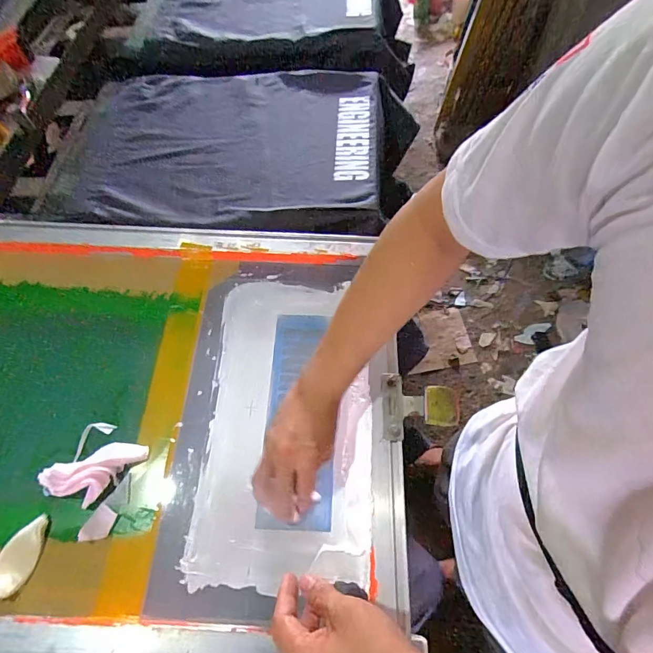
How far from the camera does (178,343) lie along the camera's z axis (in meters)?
0.579

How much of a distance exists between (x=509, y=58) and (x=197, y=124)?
6.531 ft

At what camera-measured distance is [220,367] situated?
567 mm

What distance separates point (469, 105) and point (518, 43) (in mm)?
344

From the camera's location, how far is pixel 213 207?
718 mm

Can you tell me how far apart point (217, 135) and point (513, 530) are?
2.651 feet

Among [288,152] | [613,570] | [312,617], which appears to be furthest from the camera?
[288,152]

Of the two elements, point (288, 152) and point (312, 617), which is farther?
point (288, 152)

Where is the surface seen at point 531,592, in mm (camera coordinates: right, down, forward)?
(190, 247, 386)

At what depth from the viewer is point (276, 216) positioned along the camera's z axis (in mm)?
724

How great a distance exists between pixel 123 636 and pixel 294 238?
51.7cm

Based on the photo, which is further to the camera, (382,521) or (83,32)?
(83,32)

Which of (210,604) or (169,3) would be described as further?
(169,3)

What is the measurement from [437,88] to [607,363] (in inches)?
101.27

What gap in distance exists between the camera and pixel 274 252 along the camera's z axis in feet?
2.049

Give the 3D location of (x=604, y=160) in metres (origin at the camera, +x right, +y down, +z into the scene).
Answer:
(0.134, -0.080, 0.200)

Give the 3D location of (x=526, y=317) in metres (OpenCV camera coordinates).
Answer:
(0.763, -0.035, 1.588)

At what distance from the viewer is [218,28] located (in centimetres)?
101.6

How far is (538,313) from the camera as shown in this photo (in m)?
1.584

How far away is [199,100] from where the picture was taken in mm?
872

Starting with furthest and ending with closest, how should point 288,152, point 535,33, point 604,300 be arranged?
point 535,33
point 288,152
point 604,300

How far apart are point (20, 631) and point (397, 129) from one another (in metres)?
0.930

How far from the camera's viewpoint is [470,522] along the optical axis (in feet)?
1.548
